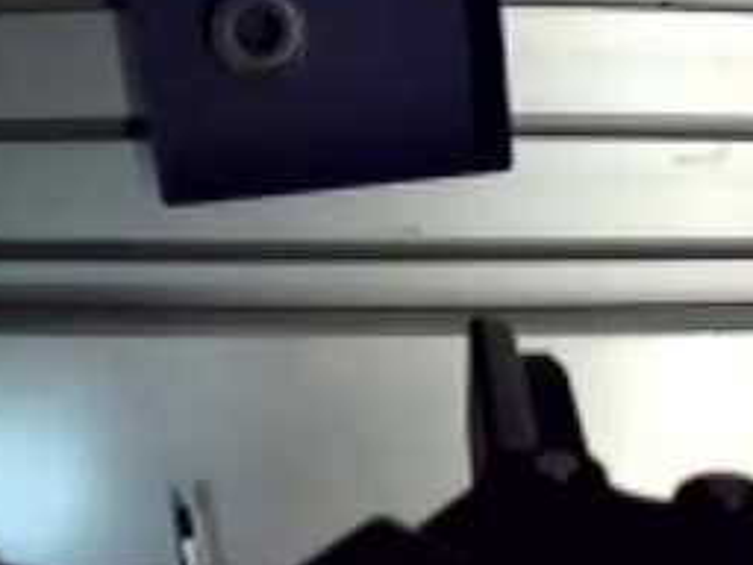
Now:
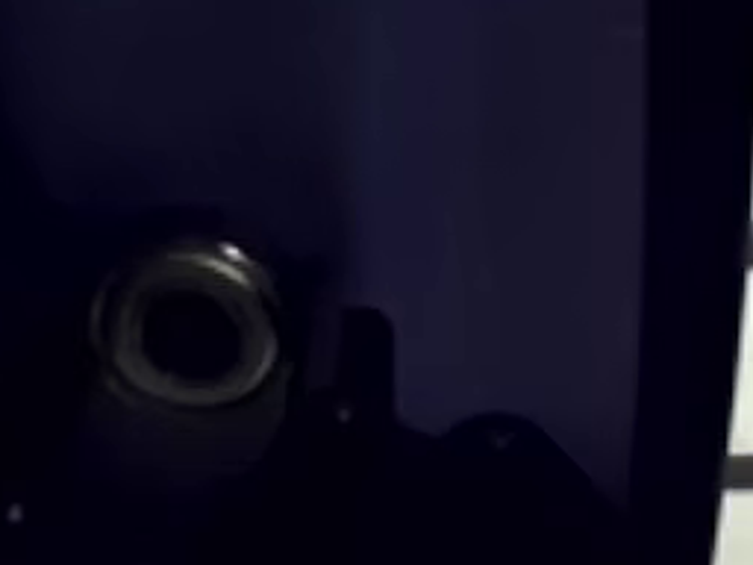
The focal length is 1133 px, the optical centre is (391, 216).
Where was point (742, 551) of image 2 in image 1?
[552, 179]
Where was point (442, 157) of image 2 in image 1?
out of view
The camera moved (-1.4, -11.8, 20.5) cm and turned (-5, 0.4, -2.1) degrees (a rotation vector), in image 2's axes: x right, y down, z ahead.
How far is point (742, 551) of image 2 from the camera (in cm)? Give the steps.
Same point in image 1: (552, 179)
Lens distortion: too large to triangulate
Estimated depth ≈ 21.9 cm
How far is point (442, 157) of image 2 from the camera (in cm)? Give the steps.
Same point in image 1: out of view, so can't triangulate
Estimated depth ≈ 17.4 cm
